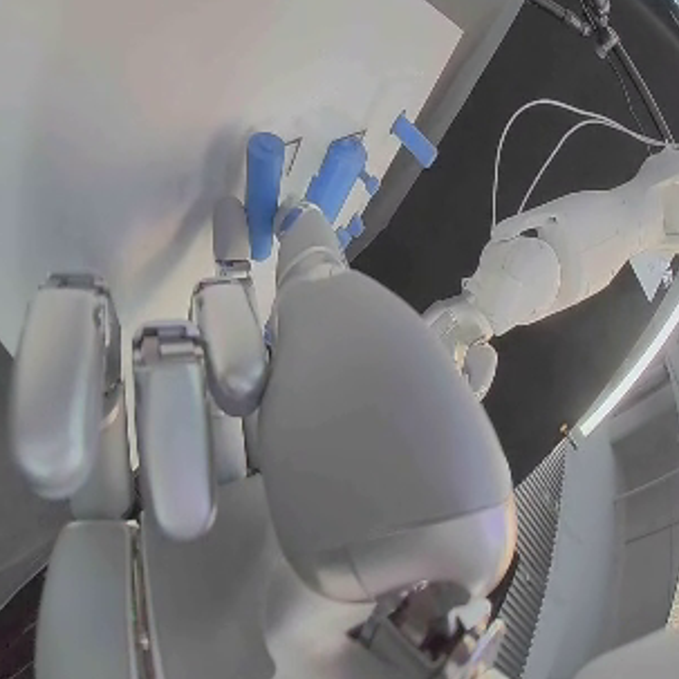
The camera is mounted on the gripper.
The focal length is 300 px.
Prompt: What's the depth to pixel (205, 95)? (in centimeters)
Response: around 7 centimeters

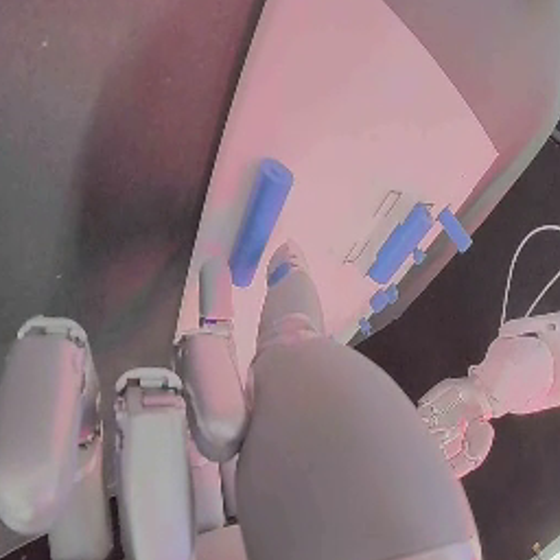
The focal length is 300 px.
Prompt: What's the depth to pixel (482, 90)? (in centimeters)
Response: around 19 centimeters

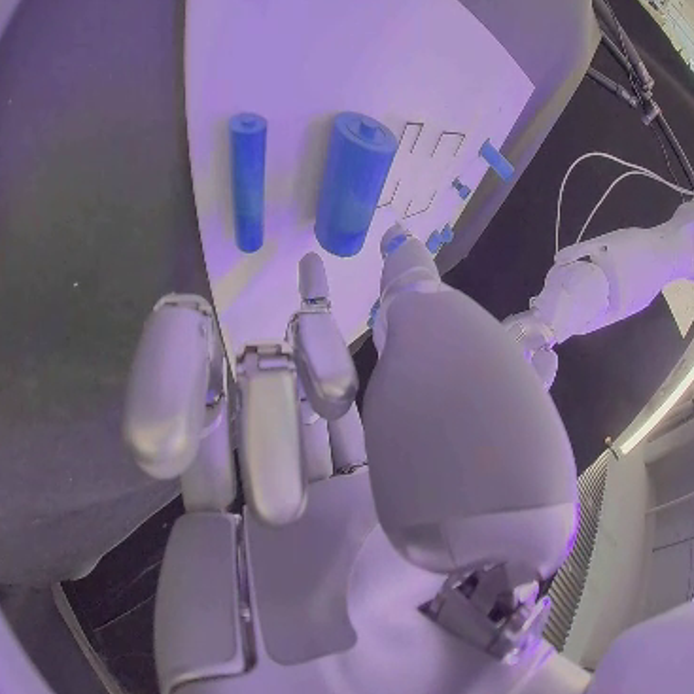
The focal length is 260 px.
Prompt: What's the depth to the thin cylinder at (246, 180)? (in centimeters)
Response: around 8 centimeters

